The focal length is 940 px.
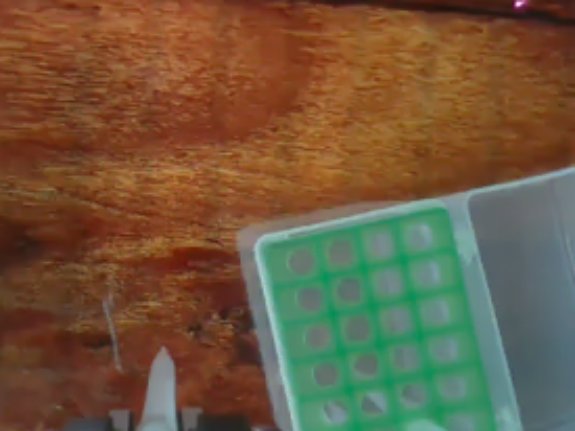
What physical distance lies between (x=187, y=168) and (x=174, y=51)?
0.173ft

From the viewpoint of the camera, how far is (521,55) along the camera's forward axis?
44.2cm

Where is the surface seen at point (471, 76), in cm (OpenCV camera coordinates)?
(8.2, -6.3, 43.7)

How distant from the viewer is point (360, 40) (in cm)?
42.8

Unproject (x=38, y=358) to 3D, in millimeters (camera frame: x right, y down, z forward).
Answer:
(-108, 63, 406)

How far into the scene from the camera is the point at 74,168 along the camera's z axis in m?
0.407

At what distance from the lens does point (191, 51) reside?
0.415 m

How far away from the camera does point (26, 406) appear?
40.5 centimetres

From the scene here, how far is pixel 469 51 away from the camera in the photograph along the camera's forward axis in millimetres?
437

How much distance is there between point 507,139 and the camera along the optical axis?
1.441 feet

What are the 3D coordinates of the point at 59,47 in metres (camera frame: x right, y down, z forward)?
(-0.101, -0.075, 0.407)

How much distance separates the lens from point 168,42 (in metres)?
0.414

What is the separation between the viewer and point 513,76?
0.441 m
